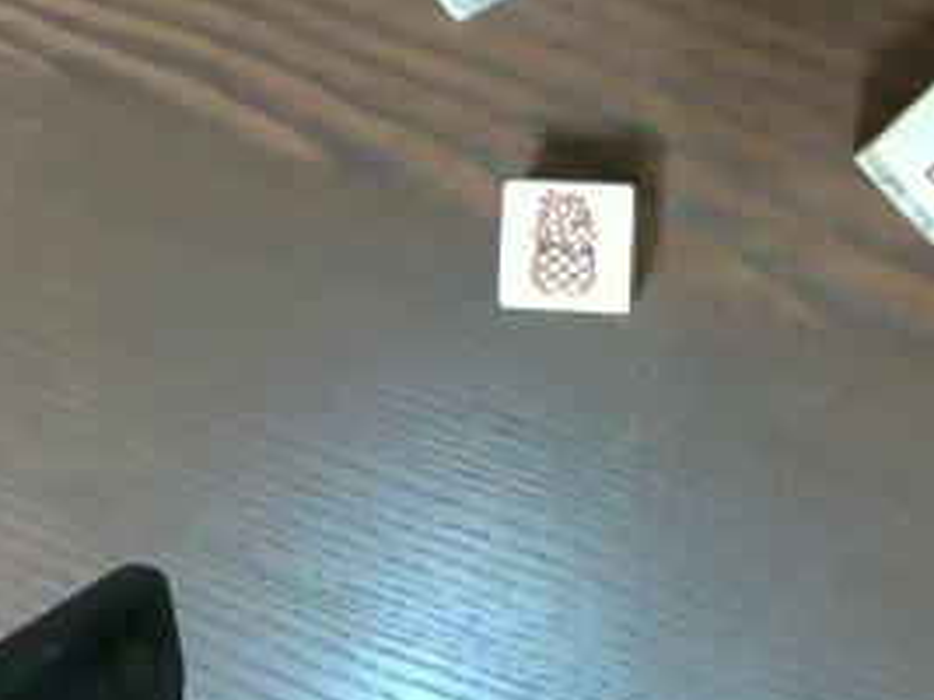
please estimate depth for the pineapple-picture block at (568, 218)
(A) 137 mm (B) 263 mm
(B)
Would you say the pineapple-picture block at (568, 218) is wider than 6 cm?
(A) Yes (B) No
(B)
